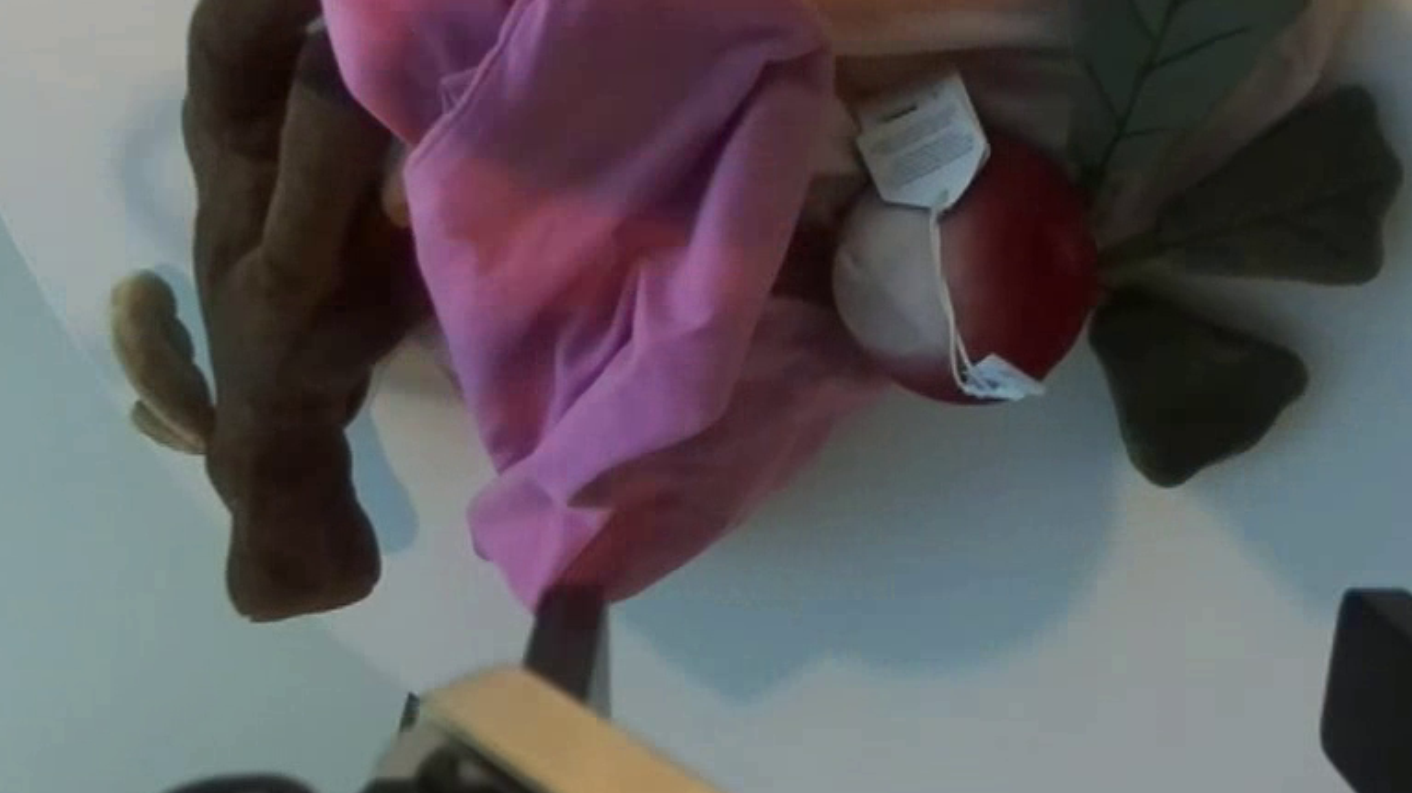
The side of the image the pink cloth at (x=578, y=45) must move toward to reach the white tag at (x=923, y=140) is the right.
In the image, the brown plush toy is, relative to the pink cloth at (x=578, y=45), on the left.
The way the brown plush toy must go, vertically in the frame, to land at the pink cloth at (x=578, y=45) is up.
